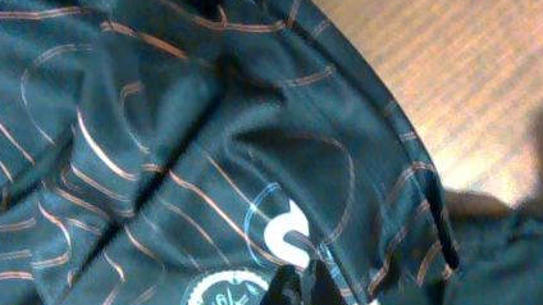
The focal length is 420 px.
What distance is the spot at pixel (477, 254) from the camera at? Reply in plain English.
From where the picture was taken, the spot at pixel (477, 254) is about 16.5 cm away.
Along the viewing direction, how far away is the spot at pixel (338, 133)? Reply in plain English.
From the viewpoint of this photo, the spot at pixel (338, 133) is 15.6 cm away.
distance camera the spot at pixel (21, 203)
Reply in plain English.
The distance between the lens and the spot at pixel (21, 203) is 17.3 cm.
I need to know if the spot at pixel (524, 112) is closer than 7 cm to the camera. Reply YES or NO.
NO
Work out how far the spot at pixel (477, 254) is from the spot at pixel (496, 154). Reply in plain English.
The real-world distance between the spot at pixel (477, 254) and the spot at pixel (496, 154) is approximately 4.2 cm.
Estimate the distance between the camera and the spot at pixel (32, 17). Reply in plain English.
The z-distance from the camera to the spot at pixel (32, 17) is 15.7 cm.
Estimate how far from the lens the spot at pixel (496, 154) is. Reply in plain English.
In this image, the depth of the spot at pixel (496, 154) is roughly 16.4 cm.
